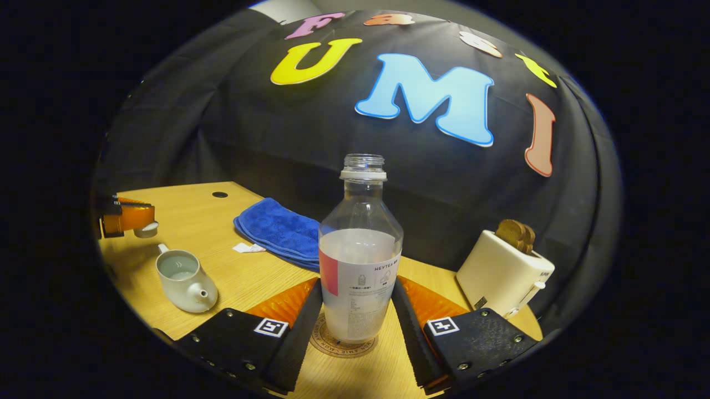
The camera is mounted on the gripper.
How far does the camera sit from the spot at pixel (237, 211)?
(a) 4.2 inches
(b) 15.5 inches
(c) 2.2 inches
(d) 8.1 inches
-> b
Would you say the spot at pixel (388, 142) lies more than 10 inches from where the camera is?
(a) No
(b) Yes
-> b
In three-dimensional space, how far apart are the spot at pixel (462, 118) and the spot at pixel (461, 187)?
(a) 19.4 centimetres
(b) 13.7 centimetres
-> a
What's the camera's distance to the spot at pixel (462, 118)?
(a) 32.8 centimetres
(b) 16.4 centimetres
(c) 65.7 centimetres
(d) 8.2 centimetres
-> a
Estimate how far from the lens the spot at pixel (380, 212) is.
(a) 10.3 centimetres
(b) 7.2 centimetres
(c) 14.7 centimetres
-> a
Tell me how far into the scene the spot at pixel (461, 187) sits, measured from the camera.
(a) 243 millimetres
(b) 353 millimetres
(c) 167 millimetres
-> b
